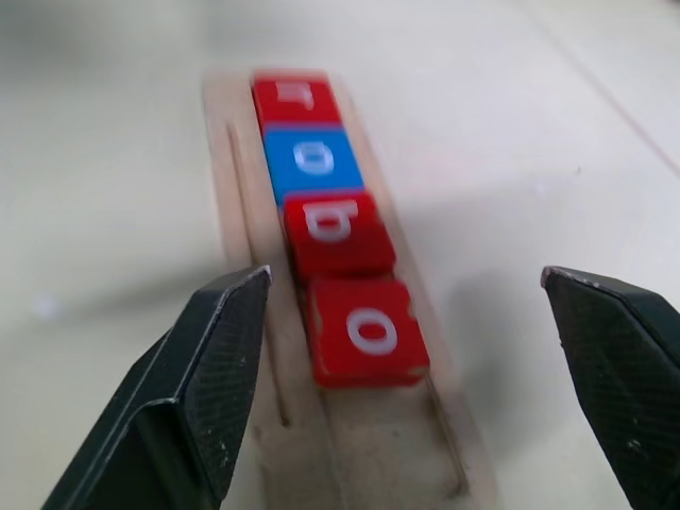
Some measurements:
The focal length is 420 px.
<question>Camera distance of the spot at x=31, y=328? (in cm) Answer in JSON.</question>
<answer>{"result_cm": 10.7}</answer>
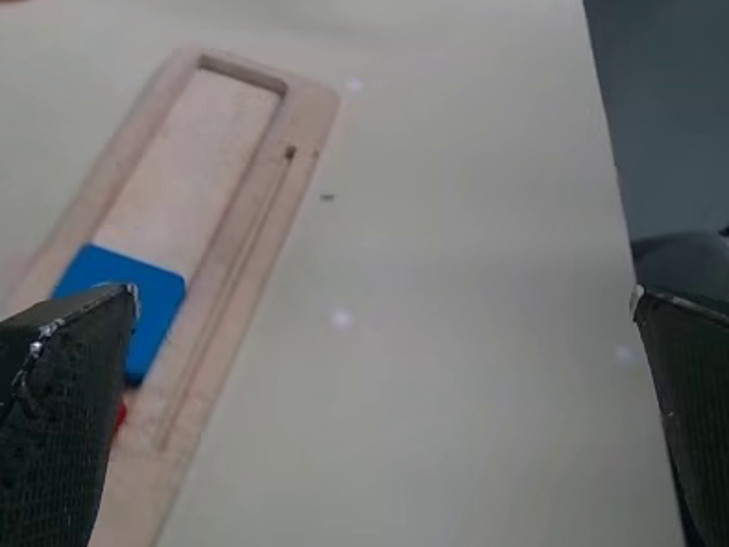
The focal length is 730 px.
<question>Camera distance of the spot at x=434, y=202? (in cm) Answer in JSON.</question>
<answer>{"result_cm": 24.3}</answer>
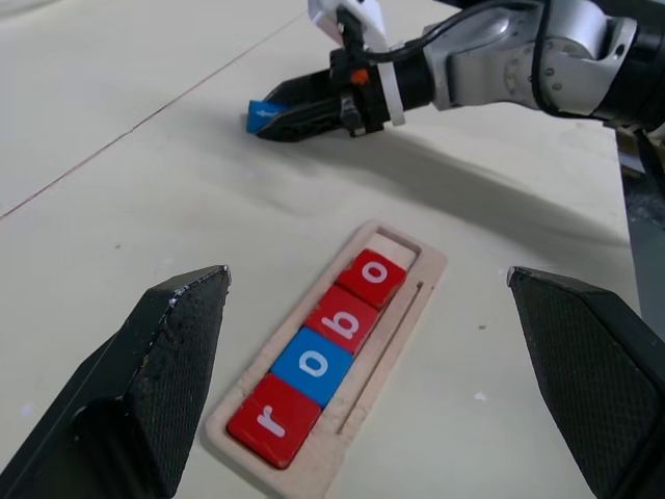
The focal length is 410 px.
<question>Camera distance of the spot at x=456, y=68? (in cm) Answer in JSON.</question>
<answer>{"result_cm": 27.9}</answer>
